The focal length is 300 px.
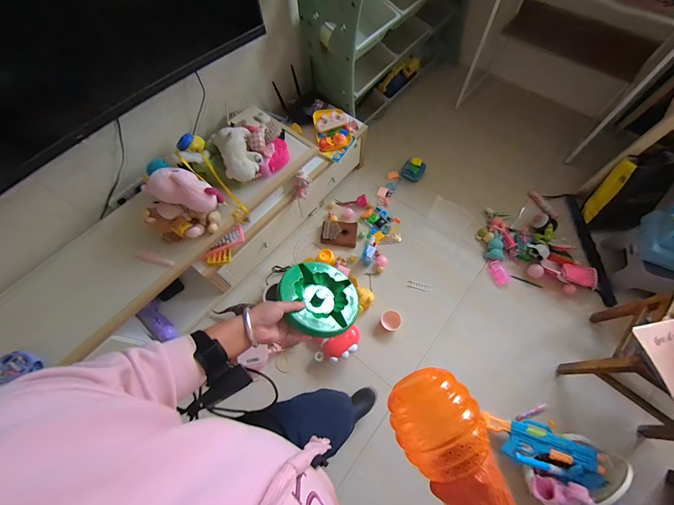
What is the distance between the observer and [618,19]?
59.95 inches

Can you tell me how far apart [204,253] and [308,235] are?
54.1 cm

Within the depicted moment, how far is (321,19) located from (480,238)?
1285 mm

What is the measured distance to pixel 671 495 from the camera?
3.476ft

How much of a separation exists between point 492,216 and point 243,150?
4.135ft

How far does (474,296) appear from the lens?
1.400 metres

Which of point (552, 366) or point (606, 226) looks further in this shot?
point (606, 226)

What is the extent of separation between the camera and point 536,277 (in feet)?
4.576

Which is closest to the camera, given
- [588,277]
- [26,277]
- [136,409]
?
[136,409]

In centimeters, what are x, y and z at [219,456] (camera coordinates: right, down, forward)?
(-8.4, 14.6, 21.1)

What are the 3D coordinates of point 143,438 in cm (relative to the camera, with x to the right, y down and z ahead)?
(-12.1, 11.7, 18.6)

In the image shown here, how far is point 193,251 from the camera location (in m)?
1.051

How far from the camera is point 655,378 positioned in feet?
2.940

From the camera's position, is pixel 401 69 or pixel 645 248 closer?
pixel 645 248

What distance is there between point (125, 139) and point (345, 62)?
98.6 cm

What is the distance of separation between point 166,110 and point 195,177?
0.320 metres

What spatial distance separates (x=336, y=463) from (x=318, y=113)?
5.039ft

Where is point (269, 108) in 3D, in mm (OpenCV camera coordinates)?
(-355, -756, 1550)

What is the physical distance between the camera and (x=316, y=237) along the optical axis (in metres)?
1.533

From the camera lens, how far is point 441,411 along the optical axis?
0.361m

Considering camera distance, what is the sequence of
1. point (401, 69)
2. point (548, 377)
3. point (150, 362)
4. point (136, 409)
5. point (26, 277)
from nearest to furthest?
point (136, 409), point (150, 362), point (26, 277), point (548, 377), point (401, 69)

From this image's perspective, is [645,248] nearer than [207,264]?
No

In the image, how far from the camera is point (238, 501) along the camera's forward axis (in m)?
0.194
